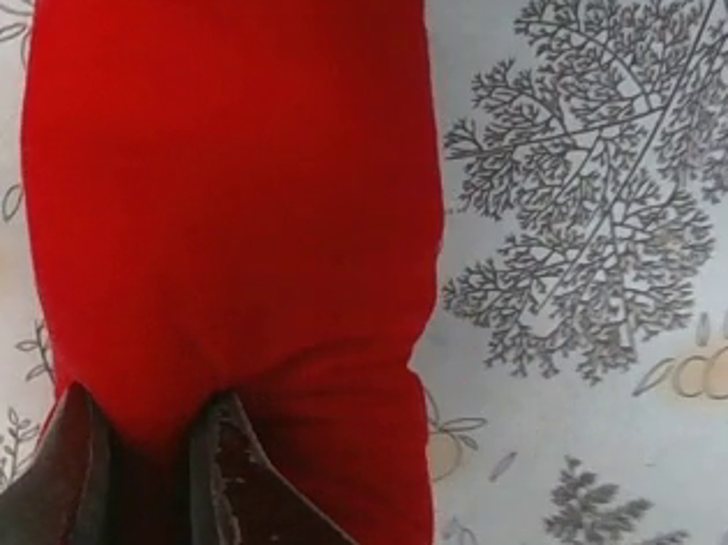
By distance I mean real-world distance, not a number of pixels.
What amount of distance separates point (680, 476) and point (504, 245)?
6.4cm

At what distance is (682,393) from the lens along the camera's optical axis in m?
0.208

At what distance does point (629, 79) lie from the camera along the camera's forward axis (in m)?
0.186

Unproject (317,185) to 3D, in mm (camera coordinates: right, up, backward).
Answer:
(-6, 11, -126)

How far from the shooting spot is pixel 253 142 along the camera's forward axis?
0.122m

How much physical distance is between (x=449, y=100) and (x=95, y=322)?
7.9cm

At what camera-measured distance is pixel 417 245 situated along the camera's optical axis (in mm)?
138

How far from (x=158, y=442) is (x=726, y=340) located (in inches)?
4.92

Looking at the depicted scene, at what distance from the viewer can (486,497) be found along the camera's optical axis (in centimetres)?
20.0

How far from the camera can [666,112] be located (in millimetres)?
190

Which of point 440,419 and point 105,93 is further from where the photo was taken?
point 440,419

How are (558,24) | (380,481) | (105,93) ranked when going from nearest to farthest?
(105,93)
(380,481)
(558,24)

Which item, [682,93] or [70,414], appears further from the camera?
[682,93]

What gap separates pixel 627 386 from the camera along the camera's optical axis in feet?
0.666

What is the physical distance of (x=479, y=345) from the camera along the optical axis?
0.190 m

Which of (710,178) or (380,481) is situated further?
(710,178)

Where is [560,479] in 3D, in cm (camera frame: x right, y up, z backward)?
(3.7, -4.0, -20.4)

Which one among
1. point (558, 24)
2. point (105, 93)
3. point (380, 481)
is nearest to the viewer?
point (105, 93)

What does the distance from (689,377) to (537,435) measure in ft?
0.105

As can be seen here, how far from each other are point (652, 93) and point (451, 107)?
37 mm

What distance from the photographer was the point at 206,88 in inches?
4.71

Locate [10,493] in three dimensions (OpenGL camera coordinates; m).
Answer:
(-0.035, -0.022, -0.096)

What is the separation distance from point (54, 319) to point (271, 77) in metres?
0.042
